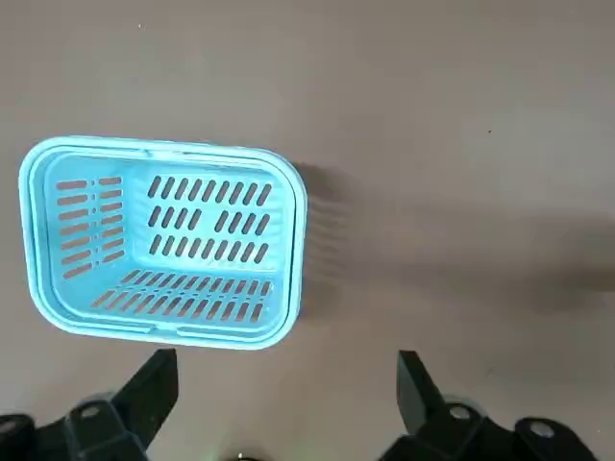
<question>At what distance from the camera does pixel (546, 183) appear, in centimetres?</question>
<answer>Its depth is about 56.0 cm.</answer>
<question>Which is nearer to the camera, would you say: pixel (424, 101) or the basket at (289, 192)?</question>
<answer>The basket at (289, 192), it seems.</answer>
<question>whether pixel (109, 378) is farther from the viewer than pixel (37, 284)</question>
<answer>Yes</answer>
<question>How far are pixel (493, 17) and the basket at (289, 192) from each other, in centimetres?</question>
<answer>39.5 cm or so.</answer>
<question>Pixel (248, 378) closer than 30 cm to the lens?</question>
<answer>No</answer>
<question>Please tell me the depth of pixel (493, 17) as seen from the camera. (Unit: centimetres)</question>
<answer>51.5 cm or so.</answer>
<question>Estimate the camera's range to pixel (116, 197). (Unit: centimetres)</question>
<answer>I'd say 56.2 cm.</answer>
